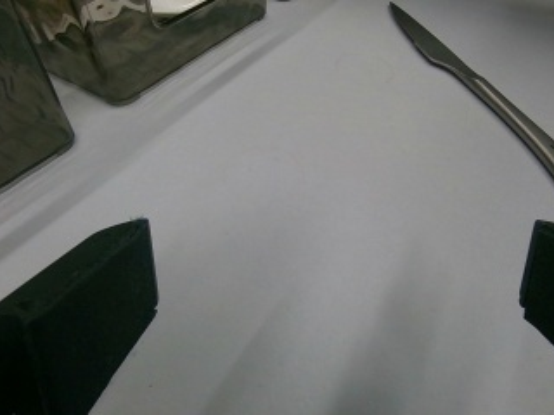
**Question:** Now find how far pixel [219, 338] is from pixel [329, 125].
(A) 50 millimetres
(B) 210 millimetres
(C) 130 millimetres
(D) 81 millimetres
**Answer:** C

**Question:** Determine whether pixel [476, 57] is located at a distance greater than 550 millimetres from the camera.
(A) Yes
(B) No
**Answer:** B

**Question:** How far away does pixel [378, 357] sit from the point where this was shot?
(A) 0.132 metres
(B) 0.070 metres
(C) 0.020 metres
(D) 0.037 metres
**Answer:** A

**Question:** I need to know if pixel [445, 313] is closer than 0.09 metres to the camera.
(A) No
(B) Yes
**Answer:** A

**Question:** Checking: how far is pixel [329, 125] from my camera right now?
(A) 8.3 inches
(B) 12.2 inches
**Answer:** A

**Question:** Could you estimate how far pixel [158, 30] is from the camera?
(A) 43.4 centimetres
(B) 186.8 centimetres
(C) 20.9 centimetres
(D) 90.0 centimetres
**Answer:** C

